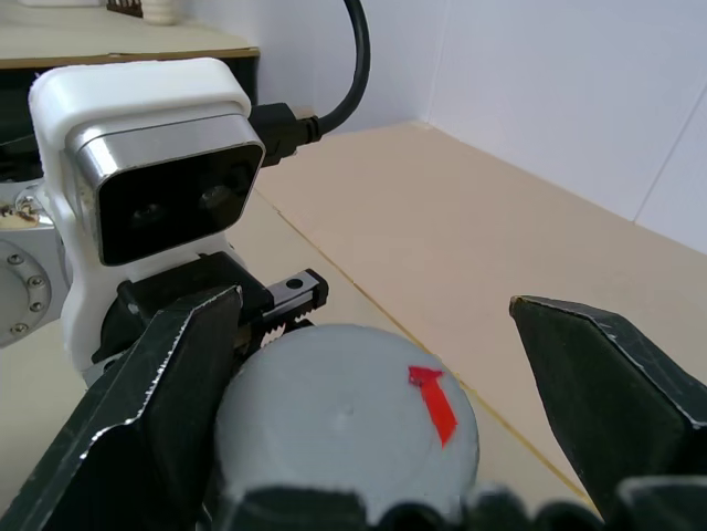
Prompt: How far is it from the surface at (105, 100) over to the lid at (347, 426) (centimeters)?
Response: 8.5 centimetres.

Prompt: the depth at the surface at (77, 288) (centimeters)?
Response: 13.5 centimetres.

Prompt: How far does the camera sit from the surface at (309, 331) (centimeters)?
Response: 9.7 centimetres.

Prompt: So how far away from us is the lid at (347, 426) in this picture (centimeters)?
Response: 7.6 centimetres.

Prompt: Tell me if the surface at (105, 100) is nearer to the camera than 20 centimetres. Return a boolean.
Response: True

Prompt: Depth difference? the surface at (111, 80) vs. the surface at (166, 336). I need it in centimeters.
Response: 2.8 centimetres.

